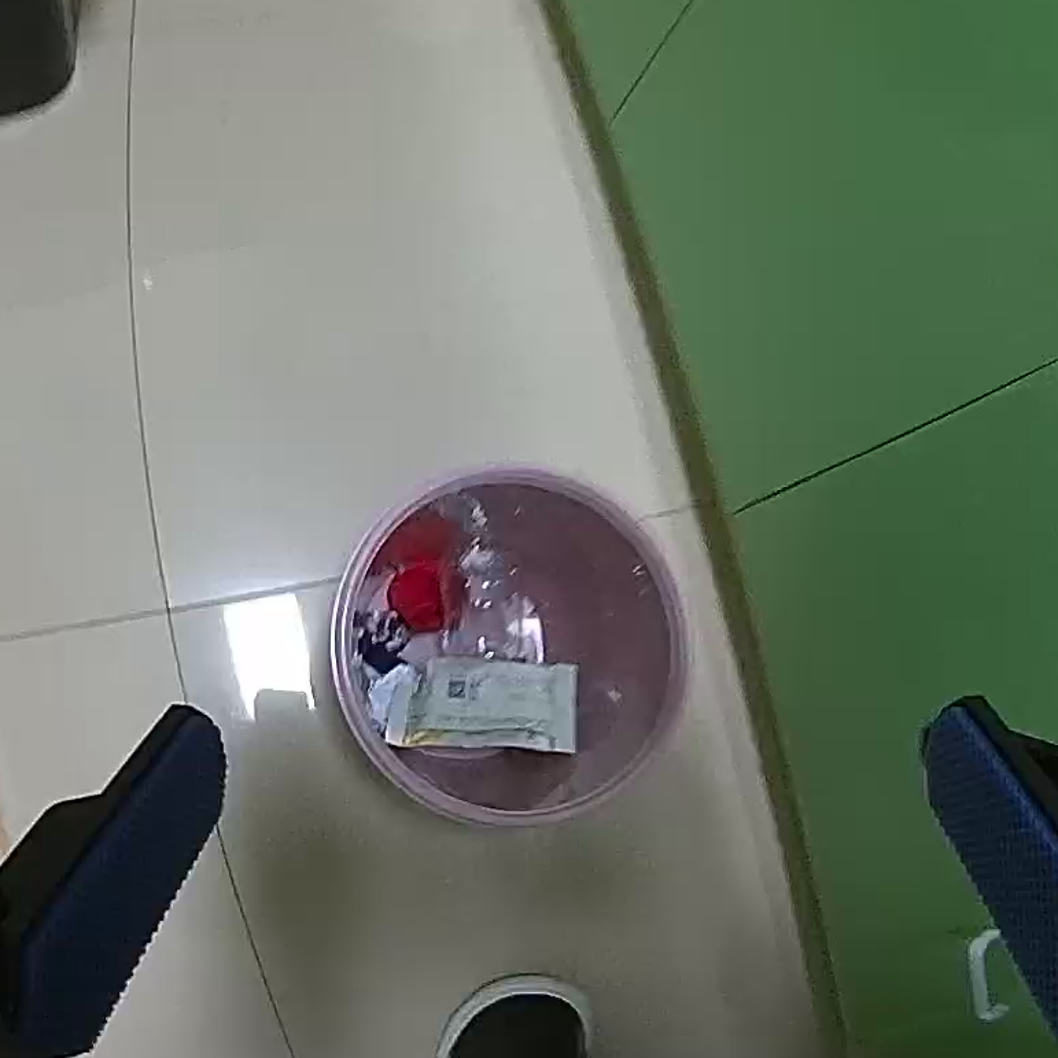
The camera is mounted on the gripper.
How much jaw opening does the pale green snack wrapper @ column 491, row 707 require? Report lengths in inches. No need to be exact. Number only.
Answer: 3
Check the length of the pale green snack wrapper @ column 491, row 707. Report lengths in inches. No need to be exact. Number only.
Answer: 6
Estimate the true distance between the round pink bin @ column 662, row 607 and the pale green snack wrapper @ column 491, row 707. Report lengths in inches. No need to be exact. Number only.
Answer: 7
